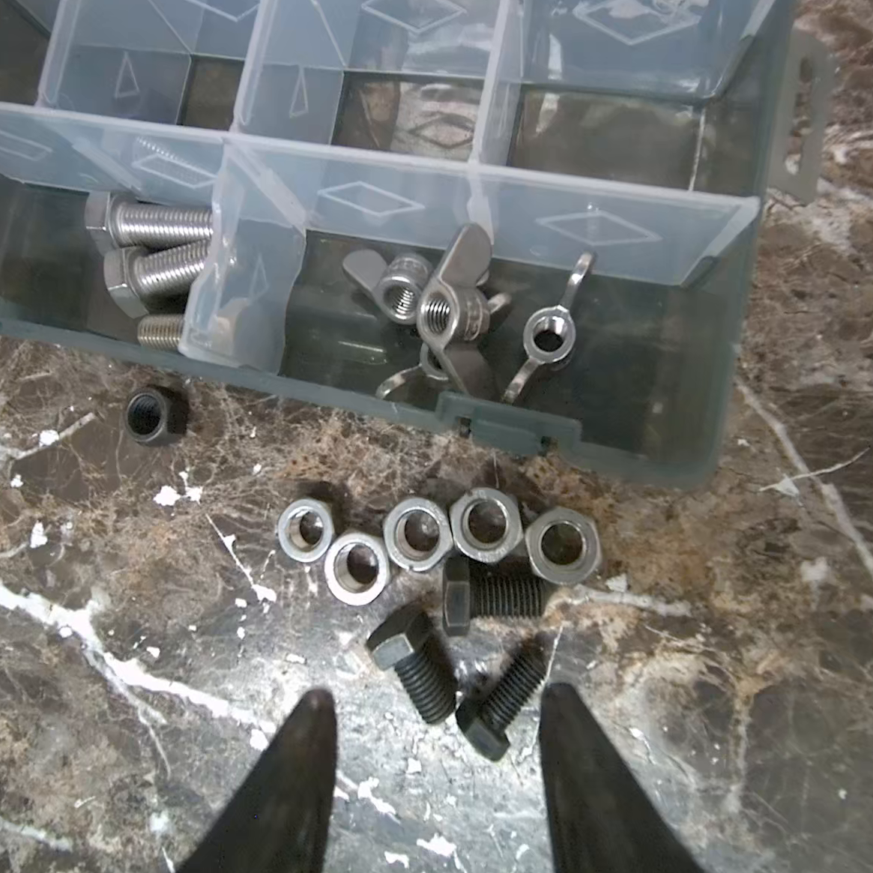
Q1. If a tool sweeps the black nut @ [157, 409] leftward in the camera image, does the black nut @ [157, 409] get closer to the black screw @ [482, 719]?
A1. no

Q2. To shift a digital zoom from framing the black nut @ [157, 409] to framing the black screw @ [482, 719], which horizontal direction must the view pan in the image, left or right?
A2. right

